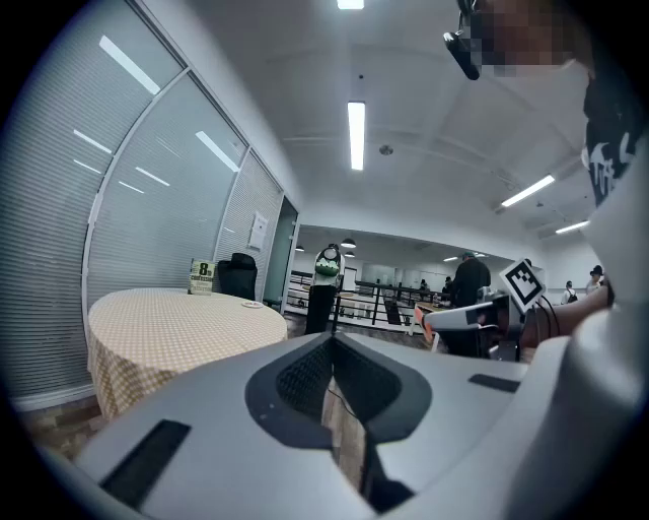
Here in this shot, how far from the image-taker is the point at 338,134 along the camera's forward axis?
218.6 cm

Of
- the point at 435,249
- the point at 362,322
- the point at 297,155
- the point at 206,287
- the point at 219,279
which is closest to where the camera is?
the point at 206,287

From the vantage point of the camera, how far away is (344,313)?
3515 mm

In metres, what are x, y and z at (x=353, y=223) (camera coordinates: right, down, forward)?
(0.610, -0.799, 3.338)

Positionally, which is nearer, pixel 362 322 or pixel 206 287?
pixel 206 287

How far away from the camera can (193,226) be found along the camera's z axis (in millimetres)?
1069

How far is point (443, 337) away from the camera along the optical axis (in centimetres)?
17.4

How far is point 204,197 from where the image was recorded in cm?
111.8

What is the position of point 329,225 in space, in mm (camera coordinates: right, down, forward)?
(70, -771, 3444)

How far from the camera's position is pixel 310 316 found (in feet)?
6.54

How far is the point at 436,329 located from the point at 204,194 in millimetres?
1704

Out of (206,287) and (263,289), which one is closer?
(206,287)

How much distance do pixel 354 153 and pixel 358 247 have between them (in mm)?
2887

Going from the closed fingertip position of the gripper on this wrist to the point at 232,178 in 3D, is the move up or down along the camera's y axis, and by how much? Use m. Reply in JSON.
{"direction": "up", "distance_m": 0.935}

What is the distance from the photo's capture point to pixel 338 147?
8.286 ft

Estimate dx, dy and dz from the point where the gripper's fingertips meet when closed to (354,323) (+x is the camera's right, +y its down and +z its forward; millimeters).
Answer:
(624, 1366, 3131)

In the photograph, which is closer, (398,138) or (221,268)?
(221,268)

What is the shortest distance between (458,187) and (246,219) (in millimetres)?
4423

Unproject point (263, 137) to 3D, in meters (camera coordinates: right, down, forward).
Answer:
(-0.842, -1.639, 1.655)

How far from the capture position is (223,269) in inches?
55.35

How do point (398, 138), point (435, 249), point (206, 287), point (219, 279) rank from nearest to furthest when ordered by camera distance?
point (206, 287) → point (219, 279) → point (398, 138) → point (435, 249)

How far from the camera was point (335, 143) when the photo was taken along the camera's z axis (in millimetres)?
2445

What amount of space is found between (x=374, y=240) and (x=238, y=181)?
12.658 feet

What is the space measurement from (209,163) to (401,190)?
361.8cm

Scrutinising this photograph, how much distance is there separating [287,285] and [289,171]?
93.15 inches

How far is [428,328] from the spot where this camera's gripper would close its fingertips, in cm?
16.4

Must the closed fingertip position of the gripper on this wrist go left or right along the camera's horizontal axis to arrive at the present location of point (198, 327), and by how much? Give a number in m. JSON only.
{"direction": "left", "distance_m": 0.528}
